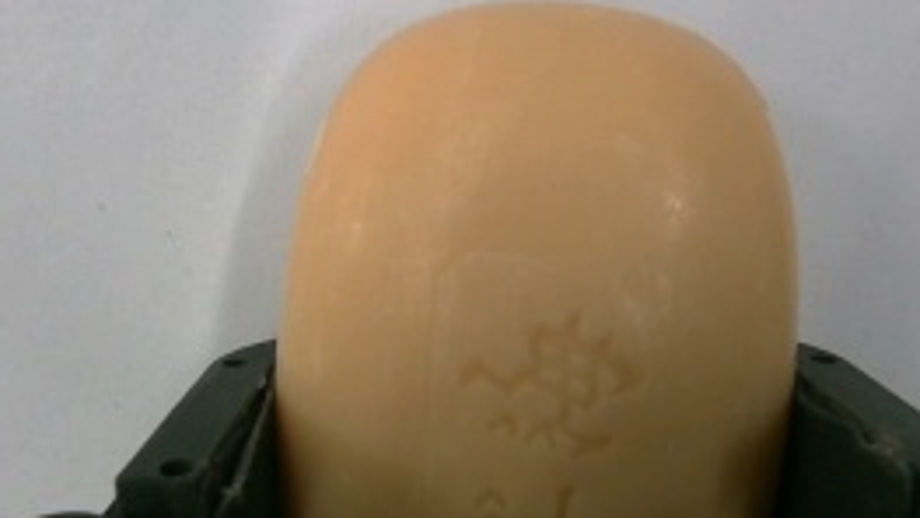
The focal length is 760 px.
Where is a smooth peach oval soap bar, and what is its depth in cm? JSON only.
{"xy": [536, 330], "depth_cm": 7.4}
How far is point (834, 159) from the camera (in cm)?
10.8
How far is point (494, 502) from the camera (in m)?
0.078
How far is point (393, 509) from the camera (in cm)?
8.0
